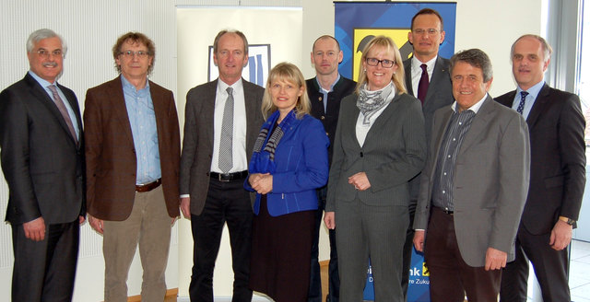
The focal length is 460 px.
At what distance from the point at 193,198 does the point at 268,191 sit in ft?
2.12

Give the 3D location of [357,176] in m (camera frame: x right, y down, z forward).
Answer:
(0.31, 0.13, 2.33)

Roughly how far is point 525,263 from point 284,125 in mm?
1681

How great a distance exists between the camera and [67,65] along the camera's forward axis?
11.1 feet

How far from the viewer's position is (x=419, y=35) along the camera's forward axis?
9.93ft

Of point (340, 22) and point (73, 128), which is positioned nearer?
point (73, 128)

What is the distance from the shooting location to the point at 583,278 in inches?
162

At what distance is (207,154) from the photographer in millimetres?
2797

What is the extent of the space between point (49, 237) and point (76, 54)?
4.95 ft

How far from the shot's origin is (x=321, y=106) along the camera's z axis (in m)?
3.09

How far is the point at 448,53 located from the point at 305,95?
158 centimetres

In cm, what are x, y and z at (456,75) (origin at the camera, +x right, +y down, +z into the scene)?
(77, -36, 221)

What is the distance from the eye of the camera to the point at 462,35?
4.49 m

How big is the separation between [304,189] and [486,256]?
2.94 ft

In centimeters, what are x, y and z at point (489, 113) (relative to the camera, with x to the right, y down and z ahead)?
(90, -17, 213)

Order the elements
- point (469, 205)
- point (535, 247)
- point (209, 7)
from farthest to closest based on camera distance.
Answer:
point (209, 7), point (535, 247), point (469, 205)

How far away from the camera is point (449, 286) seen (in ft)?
7.45

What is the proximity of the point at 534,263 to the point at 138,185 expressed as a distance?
89.2 inches

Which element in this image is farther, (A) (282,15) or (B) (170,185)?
(A) (282,15)

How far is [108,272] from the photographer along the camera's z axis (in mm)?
2721

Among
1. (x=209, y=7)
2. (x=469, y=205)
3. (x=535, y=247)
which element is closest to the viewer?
(x=469, y=205)

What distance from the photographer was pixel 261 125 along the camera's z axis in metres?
2.86
